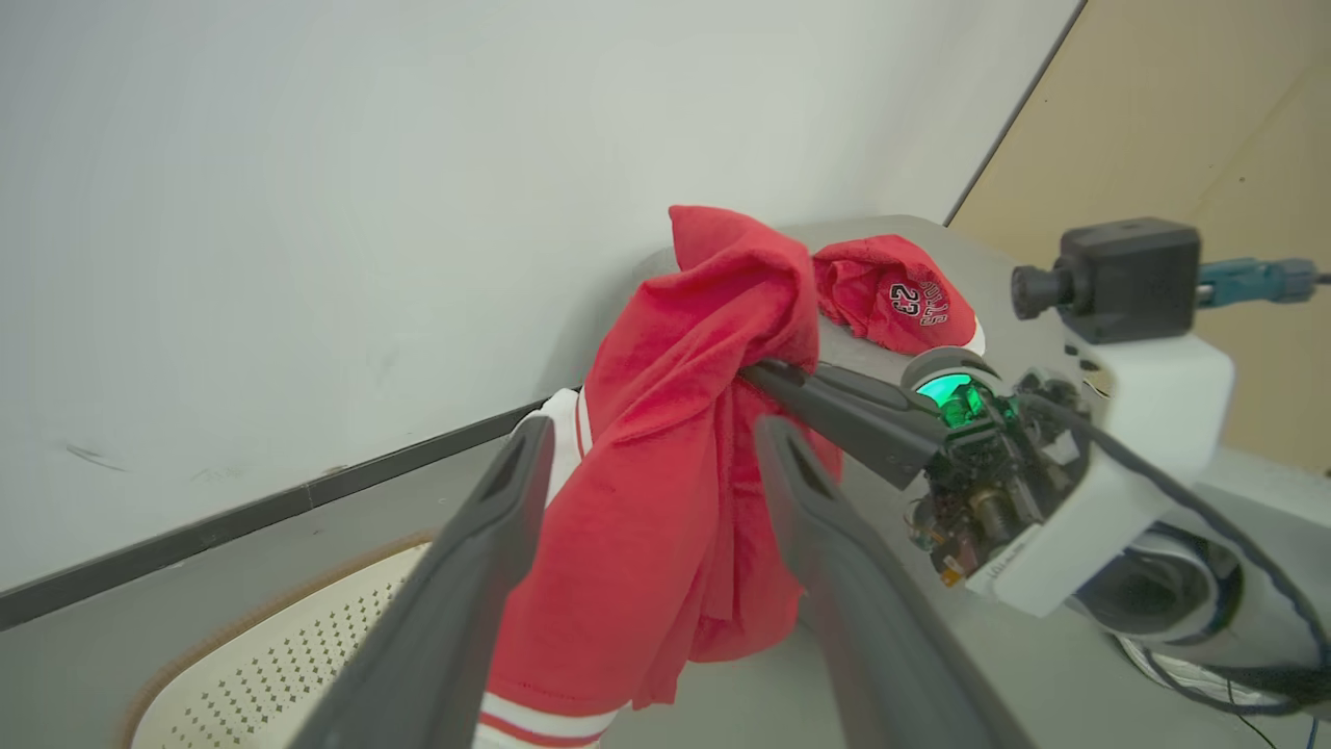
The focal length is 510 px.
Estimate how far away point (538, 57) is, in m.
0.445
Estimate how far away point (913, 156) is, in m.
1.235
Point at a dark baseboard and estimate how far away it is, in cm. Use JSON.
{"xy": [307, 497], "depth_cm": 56.7}
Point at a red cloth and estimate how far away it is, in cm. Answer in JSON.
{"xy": [889, 294], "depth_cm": 54.5}
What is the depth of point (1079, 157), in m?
1.563
